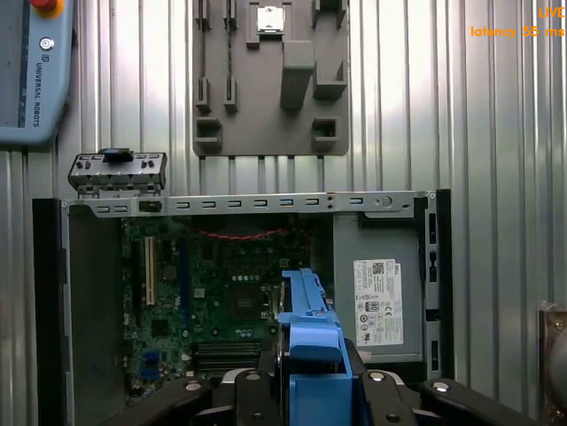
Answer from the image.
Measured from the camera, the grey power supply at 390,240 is 31.4cm away.
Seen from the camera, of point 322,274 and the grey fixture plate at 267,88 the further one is the grey fixture plate at 267,88.
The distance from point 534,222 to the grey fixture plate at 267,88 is 40.7cm.
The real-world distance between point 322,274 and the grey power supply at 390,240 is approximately 10.1cm.
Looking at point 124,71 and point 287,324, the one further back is point 124,71.
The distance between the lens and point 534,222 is 47.5cm.
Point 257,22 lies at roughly 45.1cm from the camera.
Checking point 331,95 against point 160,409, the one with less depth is point 160,409.
